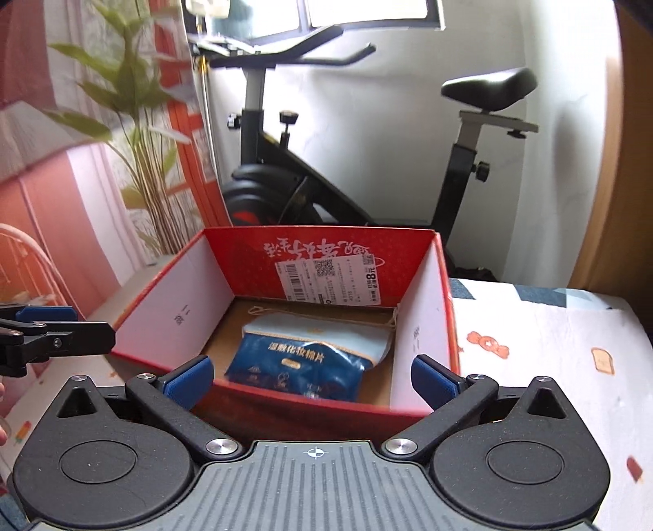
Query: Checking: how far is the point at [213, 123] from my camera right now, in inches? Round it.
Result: About 41 inches
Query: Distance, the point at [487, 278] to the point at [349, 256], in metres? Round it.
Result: About 0.91 metres
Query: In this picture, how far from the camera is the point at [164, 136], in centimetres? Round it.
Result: About 58 centimetres
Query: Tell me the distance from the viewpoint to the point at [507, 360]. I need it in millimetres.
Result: About 306 millimetres
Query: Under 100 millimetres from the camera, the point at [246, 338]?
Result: No
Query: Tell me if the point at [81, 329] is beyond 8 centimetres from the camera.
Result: Yes
